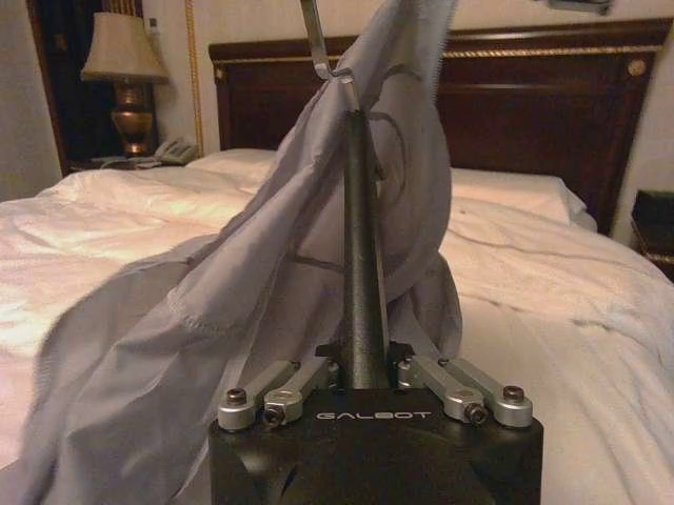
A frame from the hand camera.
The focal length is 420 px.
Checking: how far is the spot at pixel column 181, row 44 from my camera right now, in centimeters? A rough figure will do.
234 centimeters
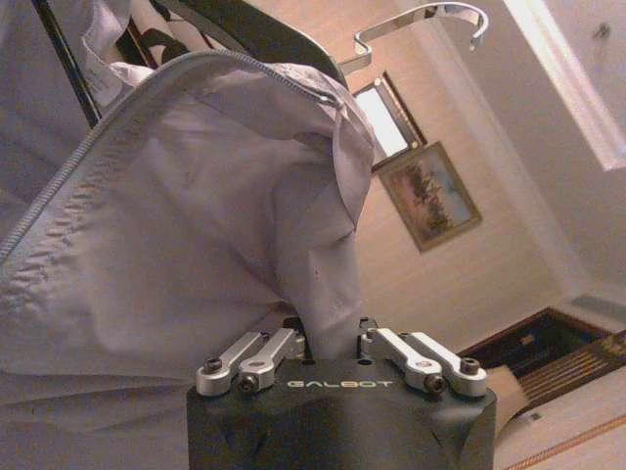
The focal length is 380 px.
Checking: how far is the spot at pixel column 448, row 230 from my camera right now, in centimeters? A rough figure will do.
350 centimeters
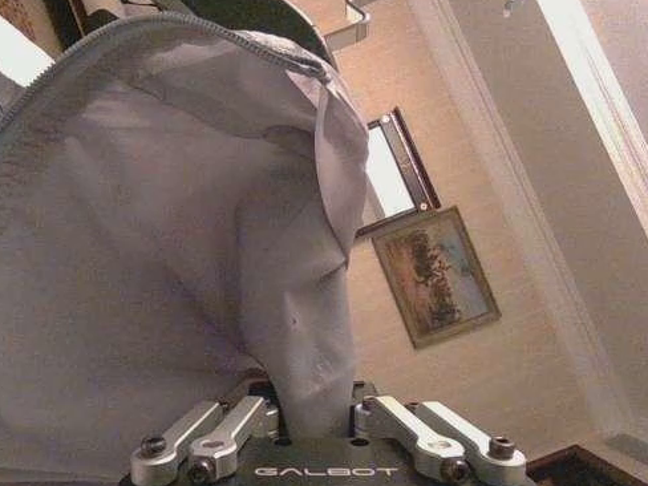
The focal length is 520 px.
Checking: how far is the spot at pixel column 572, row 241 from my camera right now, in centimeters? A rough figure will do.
344 centimeters
